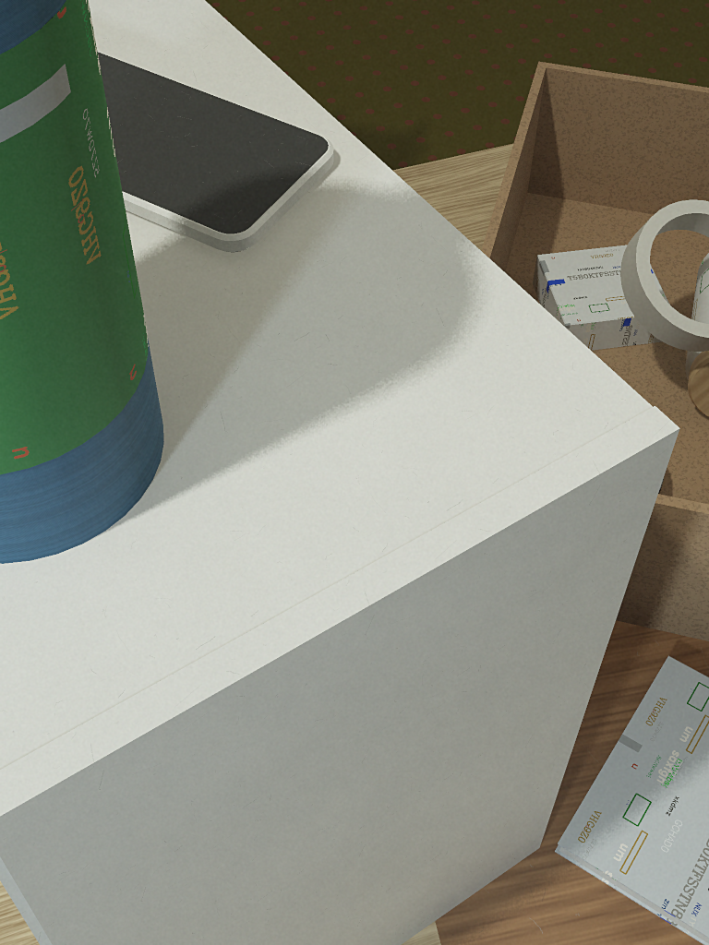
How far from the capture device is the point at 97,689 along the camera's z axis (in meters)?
0.32

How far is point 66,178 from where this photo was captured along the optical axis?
0.27 meters

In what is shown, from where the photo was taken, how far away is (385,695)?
15.31 inches

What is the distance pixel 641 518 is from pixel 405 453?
0.09 meters

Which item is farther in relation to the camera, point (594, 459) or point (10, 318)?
point (594, 459)

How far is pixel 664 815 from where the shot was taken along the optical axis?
653 millimetres

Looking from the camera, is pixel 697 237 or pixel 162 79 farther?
pixel 697 237

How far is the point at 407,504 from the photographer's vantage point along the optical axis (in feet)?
1.19

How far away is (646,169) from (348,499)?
2.232 feet

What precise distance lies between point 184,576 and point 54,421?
0.06 metres

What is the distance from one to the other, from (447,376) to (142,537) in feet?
0.37

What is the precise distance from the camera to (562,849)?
64.8 centimetres

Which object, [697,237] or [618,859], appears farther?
[697,237]

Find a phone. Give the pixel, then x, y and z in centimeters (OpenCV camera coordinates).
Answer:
(205,158), at (-5.6, -11.8, 45.3)

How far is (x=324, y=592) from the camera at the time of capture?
0.34 metres

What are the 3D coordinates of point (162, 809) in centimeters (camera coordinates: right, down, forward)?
(-5.6, 9.8, 35.1)

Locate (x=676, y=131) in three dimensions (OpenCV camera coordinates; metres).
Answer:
(0.246, -0.261, 0.920)

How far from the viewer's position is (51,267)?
278 mm
